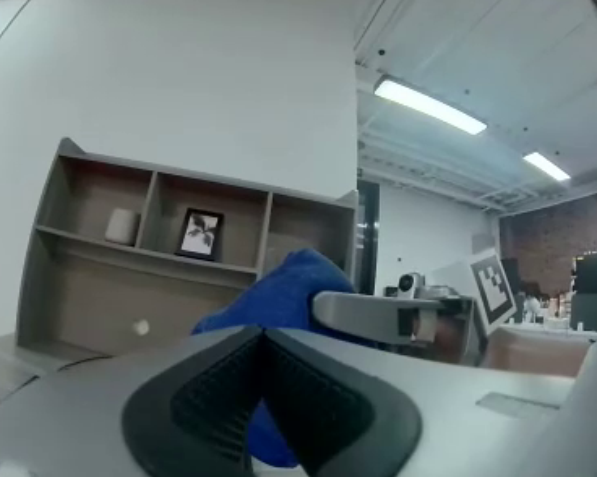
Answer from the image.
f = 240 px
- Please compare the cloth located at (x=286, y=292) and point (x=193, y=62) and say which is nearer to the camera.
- The cloth located at (x=286, y=292)
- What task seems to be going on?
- Handling a piece of fabric
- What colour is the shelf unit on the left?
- The shelf unit is grey.
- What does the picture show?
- A dark gripper is in front of a bunched blue cloth, with a shelf unit holding a framed picture behind it and a room with ceiling lights to the right.
